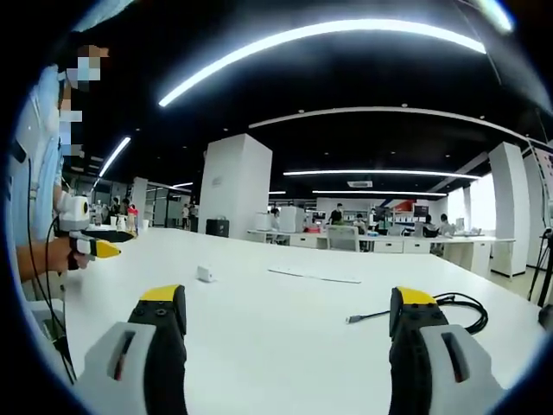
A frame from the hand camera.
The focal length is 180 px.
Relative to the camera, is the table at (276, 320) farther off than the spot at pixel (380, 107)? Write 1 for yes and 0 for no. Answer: 0
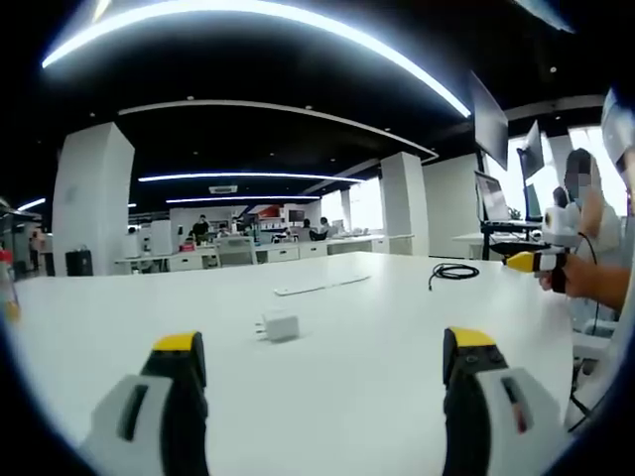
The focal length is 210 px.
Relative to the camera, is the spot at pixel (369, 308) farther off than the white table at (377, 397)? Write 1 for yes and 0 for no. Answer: 1
